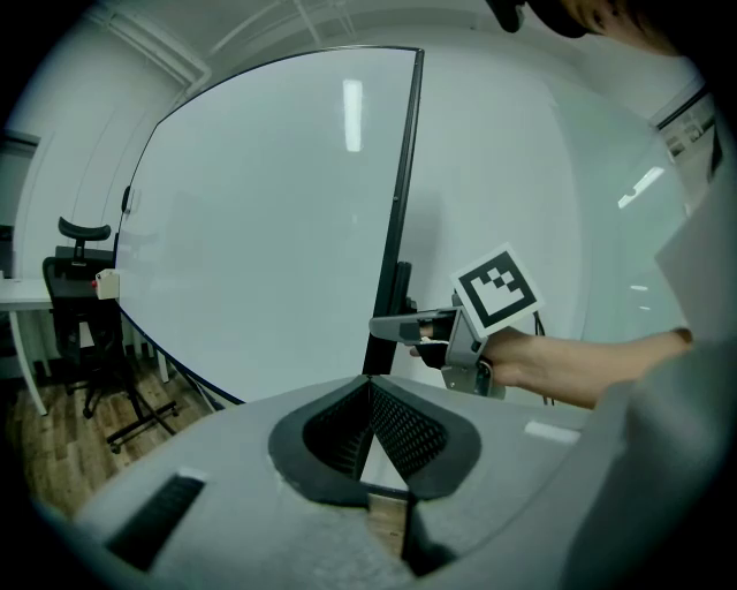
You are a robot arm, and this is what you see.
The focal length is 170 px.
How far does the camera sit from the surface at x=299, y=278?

Depth: 24.7 centimetres.

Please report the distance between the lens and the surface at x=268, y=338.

It's roughly 25.9 centimetres from the lens.

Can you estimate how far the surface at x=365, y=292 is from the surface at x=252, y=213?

The distance is about 23.7 centimetres.

